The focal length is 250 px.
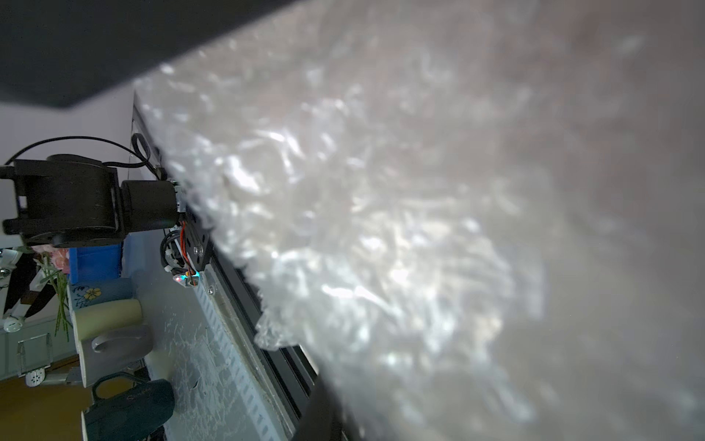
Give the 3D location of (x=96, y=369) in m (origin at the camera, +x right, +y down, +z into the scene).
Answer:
(-0.446, 0.261, 0.441)

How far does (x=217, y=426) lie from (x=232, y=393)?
82 mm

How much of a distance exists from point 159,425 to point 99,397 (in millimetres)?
106

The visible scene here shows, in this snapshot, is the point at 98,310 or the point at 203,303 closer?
the point at 203,303

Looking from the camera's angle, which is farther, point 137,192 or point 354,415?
point 137,192

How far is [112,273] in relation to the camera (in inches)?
26.51

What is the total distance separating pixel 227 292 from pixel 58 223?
0.165 meters

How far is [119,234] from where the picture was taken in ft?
0.907

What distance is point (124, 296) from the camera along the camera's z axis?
59.1 cm

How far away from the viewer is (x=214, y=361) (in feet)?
1.074

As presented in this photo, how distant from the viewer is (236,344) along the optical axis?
282mm

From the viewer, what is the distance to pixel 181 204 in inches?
13.07

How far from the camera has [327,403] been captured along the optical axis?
0.065 meters

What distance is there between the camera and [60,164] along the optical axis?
0.245 metres

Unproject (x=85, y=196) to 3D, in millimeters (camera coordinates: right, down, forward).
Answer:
(-266, -17, 252)

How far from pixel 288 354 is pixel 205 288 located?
169mm

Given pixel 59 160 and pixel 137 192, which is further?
pixel 137 192
